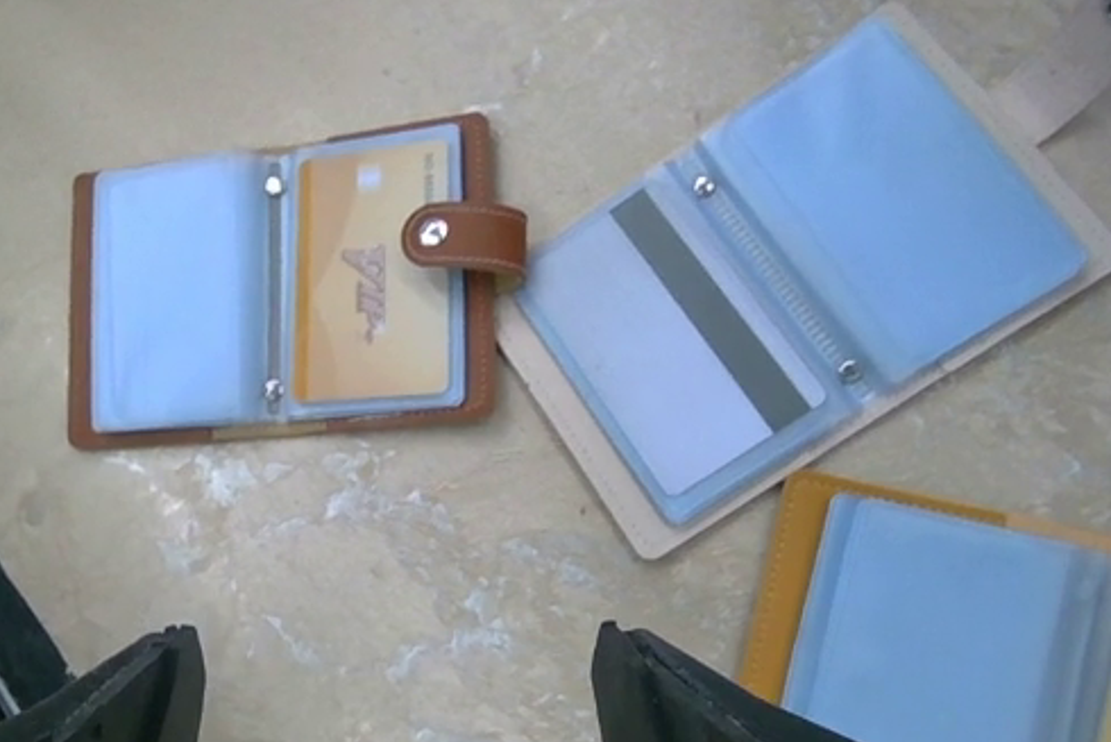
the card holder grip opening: 102mm
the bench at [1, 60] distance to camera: 397mm
